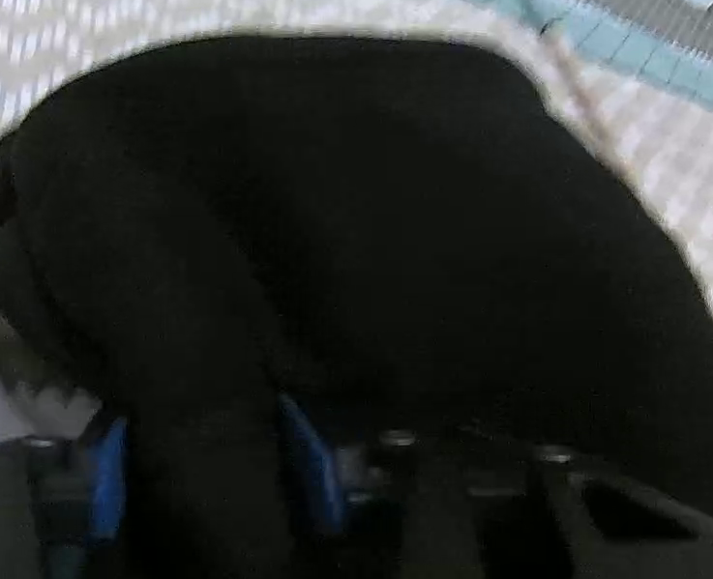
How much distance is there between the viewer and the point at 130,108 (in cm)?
17.4

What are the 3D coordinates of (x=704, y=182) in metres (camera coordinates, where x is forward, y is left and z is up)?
(0.470, -0.252, 0.070)

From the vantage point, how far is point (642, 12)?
2.027 ft

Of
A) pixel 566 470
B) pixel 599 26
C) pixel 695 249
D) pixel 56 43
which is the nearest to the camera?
pixel 566 470

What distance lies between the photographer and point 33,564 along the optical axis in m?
0.066

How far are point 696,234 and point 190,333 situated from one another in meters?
0.377

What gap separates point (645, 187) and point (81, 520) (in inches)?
15.98

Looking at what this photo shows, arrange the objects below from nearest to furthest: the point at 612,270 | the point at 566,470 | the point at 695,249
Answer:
1. the point at 566,470
2. the point at 612,270
3. the point at 695,249

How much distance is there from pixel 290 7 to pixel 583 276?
0.283 m

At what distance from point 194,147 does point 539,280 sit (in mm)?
87

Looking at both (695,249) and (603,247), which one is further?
(695,249)

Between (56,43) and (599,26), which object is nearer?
(56,43)

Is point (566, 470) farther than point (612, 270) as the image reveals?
No

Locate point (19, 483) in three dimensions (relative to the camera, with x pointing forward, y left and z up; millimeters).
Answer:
(83, 42, -26)

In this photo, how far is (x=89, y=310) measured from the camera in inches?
5.89

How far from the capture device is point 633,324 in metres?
0.150

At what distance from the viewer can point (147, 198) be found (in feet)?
0.528

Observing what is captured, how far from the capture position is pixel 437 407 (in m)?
0.140

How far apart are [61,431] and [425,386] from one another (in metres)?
0.114

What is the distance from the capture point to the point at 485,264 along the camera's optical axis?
6.04 inches

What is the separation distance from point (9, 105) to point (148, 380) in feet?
0.575

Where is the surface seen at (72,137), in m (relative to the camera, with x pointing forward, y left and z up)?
(0.170, 0.072, 0.039)

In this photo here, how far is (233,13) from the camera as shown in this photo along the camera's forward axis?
35.2 cm
